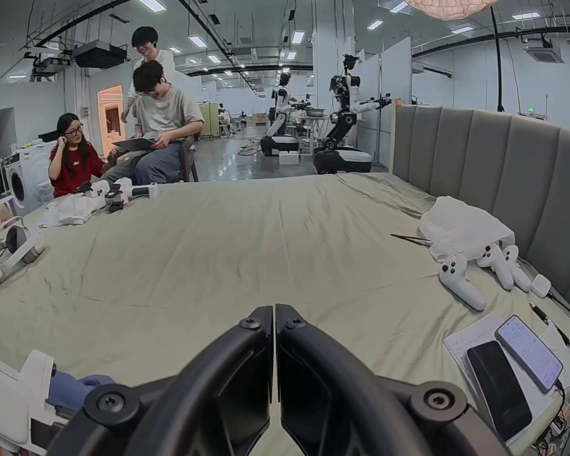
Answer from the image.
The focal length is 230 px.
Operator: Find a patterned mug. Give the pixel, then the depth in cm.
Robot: patterned mug not visible
Operator: Give a pixel on any white controllers, and its distance along the optical axis in cm.
Robot: x=461, y=283, 35 cm
Operator: I'd like the distance from the camera to the surface at x=404, y=195.
Robot: 78 cm
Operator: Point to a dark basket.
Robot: no dark basket in this image
Operator: For this image, is the camera closer to the surface at x=369, y=29 or not, when compared with the surface at x=373, y=136? Return a boolean.
Robot: false
